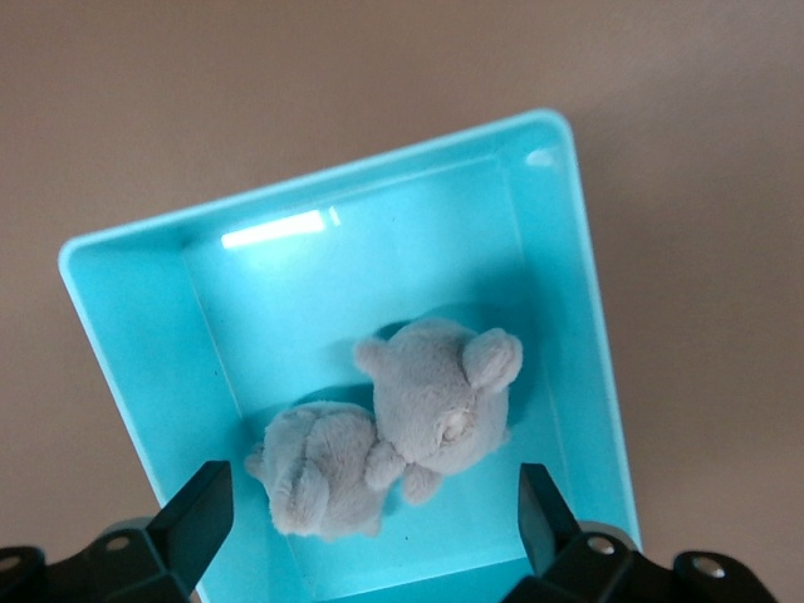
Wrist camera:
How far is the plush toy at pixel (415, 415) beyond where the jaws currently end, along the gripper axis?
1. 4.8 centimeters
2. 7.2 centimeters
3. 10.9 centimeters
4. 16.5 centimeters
3. 10.9 centimeters
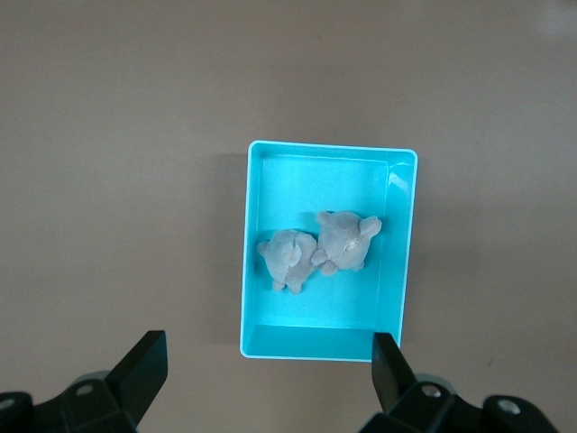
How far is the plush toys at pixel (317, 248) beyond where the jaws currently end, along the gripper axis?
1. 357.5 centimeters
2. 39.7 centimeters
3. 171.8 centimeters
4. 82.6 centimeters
2. 39.7 centimeters
